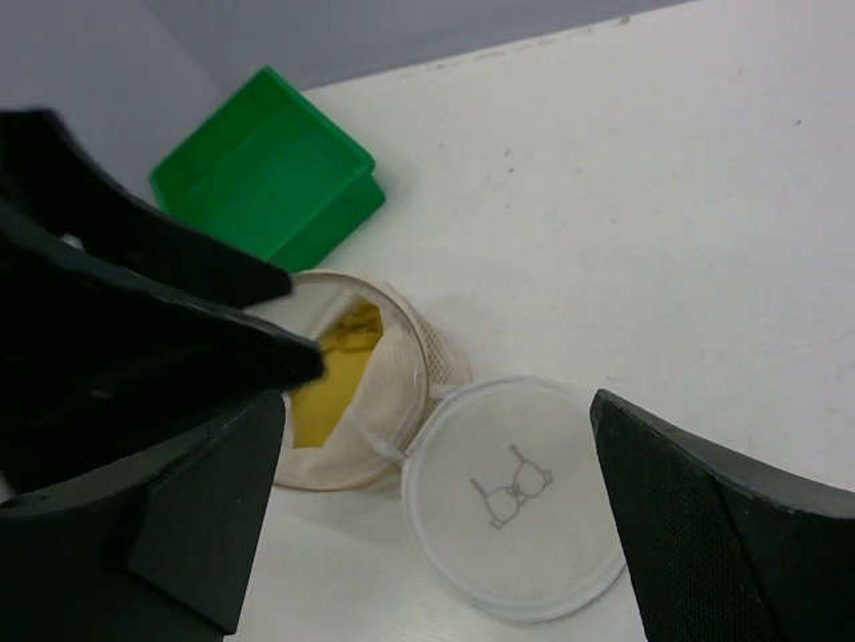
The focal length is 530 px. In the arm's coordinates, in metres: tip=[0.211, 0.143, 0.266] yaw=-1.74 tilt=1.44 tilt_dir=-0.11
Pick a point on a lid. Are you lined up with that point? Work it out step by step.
Lid: pixel (515, 495)
Where the gripper would land if it went straight down: (607, 538)
Offset right in the picture ≈ -0.061 m
Offset up in the picture ≈ 0.034 m
Picture right, in the arm's axes = (cos(yaw), sin(yaw)) = (cos(-1.74), sin(-1.74)) = (-0.168, -0.986)
Picture up, in the arm's axes = (-sin(yaw), cos(yaw)) = (0.986, -0.168)
Move = offset right * picture right + offset up * picture up = -0.061 * (-0.168, -0.986) + 0.034 * (0.986, -0.168) = (0.044, 0.054) m
New position = tip + move = (0.211, 0.143) + (0.044, 0.054) = (0.255, 0.197) m
Distance to move = sqrt(0.044^2 + 0.054^2) = 0.070 m
Lined up (within 0.02 m)? 0.070 >= 0.02, so no
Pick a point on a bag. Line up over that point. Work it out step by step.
Bag: pixel (441, 351)
Where the gripper would land if it went straight down: (607, 538)
Offset right in the picture ≈ -0.098 m
Offset up in the picture ≈ 0.141 m
Picture right, in the arm's axes = (cos(yaw), sin(yaw)) = (cos(-1.74), sin(-1.74)) = (-0.168, -0.986)
Picture up, in the arm's axes = (-sin(yaw), cos(yaw)) = (0.986, -0.168)
Move = offset right * picture right + offset up * picture up = -0.098 * (-0.168, -0.986) + 0.141 * (0.986, -0.168) = (0.155, 0.073) m
New position = tip + move = (0.211, 0.143) + (0.155, 0.073) = (0.366, 0.216) m
Distance to move = sqrt(0.155^2 + 0.073^2) = 0.171 m
Lined up before moving (within 0.02 m)? 0.171 >= 0.02, so no
